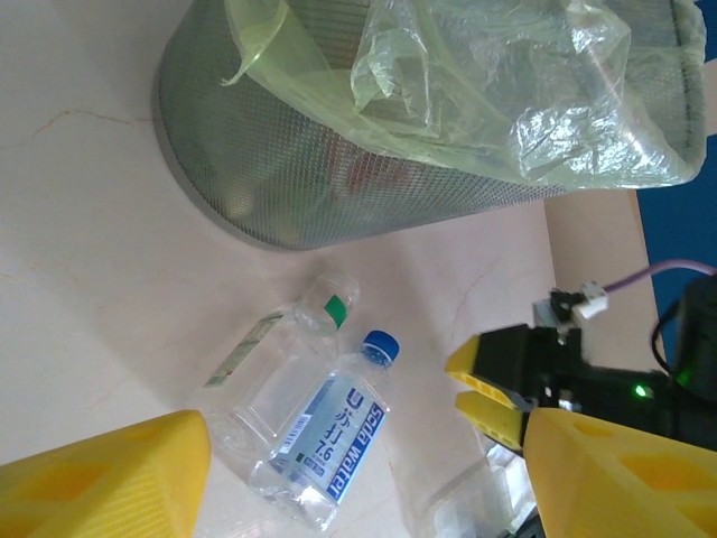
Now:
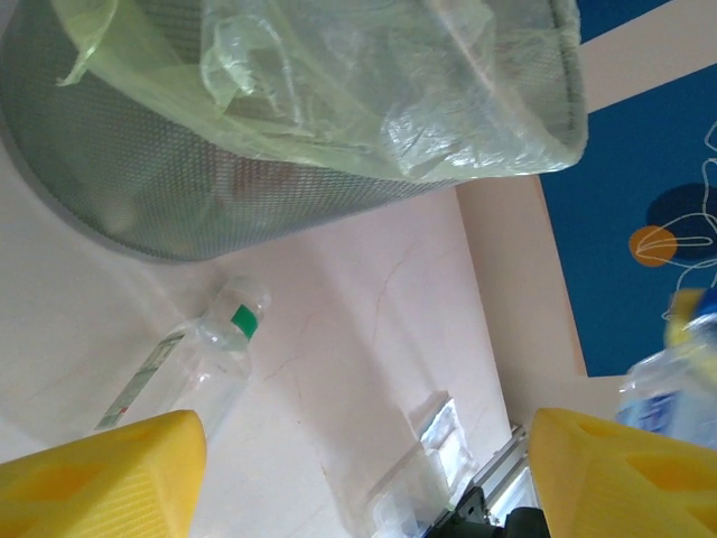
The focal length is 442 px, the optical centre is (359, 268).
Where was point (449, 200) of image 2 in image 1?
[538, 219]
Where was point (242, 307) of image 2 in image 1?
[335, 297]
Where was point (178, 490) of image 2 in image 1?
on the gripper
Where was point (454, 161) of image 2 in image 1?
[572, 166]
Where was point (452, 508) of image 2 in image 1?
[513, 531]
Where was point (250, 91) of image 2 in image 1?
[388, 94]
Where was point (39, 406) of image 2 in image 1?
[160, 360]
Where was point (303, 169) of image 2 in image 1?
[419, 168]
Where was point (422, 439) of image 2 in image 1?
[489, 455]
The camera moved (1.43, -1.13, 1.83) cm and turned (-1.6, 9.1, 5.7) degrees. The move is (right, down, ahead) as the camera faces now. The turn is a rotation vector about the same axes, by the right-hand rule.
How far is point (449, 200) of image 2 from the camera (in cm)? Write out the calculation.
In image 1: (538, 219)
Lens distortion: small
With the camera's turn undone = (538, 219) rotated by (1.6, -9.1, -5.7) degrees = (455, 196)
Shift in x = 455 - 449 = 6 px, too small to triangulate
Estimated depth ≈ 74.6 cm
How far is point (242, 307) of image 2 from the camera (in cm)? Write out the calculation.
In image 1: (335, 297)
Lens distortion: small
With the camera's turn undone = (335, 297) rotated by (1.6, -9.1, -5.7) degrees = (266, 291)
Shift in x = 266 - 242 = 24 px
Pixels from centre = 266 - 359 = -93 px
Depth = (focal length × move right - pixels from centre × move ahead) / shift = (442 × 1.43 - (-93) × 1.83) / 24 = (632.06 - (-170.19)) / 24 = 802.25 / 24 = 33.4 cm
